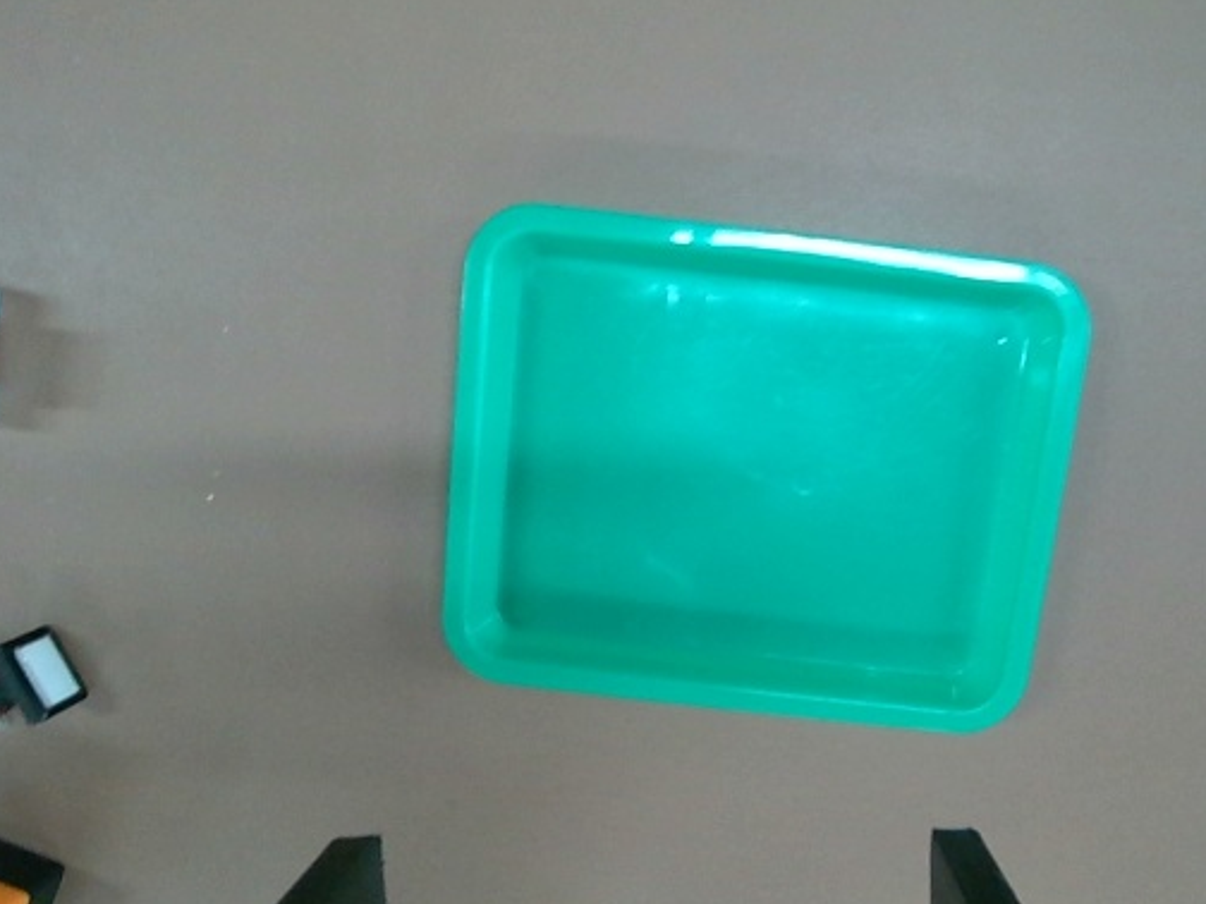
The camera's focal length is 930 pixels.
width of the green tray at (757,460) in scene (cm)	33.1
